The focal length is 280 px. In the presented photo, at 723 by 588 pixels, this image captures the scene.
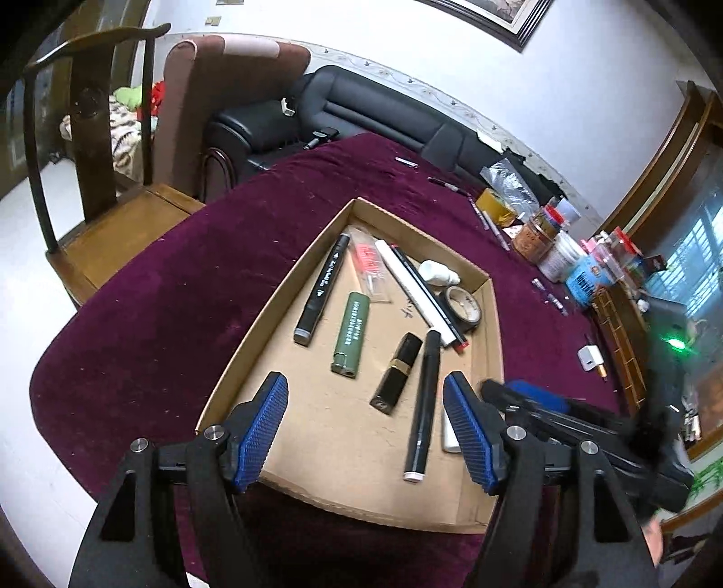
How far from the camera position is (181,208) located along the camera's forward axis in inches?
22.99

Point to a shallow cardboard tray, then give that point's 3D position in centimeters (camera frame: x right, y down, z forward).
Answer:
[275,301], at (-6.2, -0.3, 19.0)

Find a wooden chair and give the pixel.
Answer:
(91, 181)

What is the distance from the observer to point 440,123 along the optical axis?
1.219 meters

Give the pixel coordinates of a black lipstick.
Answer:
(398, 373)

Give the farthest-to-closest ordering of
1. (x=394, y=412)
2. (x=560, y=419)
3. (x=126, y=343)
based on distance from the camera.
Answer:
(x=394, y=412) → (x=126, y=343) → (x=560, y=419)

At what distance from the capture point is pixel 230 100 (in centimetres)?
92.6

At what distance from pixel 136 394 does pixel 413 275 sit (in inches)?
10.99

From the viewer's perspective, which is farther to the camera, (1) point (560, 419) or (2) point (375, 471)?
(2) point (375, 471)

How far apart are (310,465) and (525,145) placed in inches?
74.20

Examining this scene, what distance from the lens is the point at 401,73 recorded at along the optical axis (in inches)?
47.59

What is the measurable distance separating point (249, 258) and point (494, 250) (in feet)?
1.446

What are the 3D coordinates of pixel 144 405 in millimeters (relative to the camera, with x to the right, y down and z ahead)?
(-140, 64, 128)

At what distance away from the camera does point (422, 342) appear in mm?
240

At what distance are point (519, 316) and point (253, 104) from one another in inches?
58.16

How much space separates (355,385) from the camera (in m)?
0.206

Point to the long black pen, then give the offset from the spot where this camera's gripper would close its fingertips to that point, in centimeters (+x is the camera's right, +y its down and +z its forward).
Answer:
(423, 403), offset (4.8, 4.2, 7.7)

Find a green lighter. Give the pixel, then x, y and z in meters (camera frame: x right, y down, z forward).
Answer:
(350, 333), at (-0.010, 0.021, 0.219)

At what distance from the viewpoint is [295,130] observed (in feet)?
3.983

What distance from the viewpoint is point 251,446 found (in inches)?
2.91

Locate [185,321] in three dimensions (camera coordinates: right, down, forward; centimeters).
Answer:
(-13.2, 1.2, 17.5)

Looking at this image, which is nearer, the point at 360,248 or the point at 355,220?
the point at 360,248
